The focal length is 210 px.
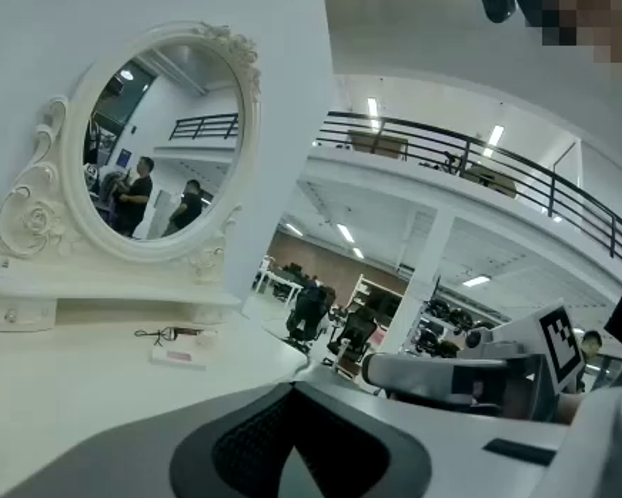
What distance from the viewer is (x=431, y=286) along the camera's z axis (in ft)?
8.008

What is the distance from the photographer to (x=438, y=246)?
2507mm

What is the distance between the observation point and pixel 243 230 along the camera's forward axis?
2.763 ft

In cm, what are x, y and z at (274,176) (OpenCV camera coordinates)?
(-15.3, -31.9, 92.1)

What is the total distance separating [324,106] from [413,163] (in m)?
2.015

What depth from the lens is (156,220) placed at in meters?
0.529

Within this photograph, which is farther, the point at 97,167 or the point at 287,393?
the point at 97,167

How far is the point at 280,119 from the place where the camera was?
805 millimetres

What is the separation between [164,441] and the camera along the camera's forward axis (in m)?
0.042

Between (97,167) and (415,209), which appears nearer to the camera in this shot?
(97,167)

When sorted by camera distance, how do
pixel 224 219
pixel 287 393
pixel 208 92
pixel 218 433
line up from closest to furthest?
pixel 218 433
pixel 287 393
pixel 208 92
pixel 224 219

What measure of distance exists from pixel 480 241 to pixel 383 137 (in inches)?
81.54

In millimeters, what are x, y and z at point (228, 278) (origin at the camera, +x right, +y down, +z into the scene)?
(-343, 121, 856)

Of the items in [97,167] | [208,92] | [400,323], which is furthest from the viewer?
[400,323]

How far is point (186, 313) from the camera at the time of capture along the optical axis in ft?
1.967

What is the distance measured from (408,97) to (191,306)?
4477 mm

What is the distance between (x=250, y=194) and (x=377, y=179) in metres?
2.459

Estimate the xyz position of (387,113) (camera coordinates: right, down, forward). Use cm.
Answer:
(140.6, -248.0, 365.1)

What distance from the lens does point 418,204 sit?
2777 millimetres

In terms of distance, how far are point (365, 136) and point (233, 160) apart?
122.36 inches

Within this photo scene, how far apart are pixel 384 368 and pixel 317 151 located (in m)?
3.440

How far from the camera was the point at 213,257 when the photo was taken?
2.341ft

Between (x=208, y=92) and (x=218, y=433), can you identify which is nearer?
(x=218, y=433)
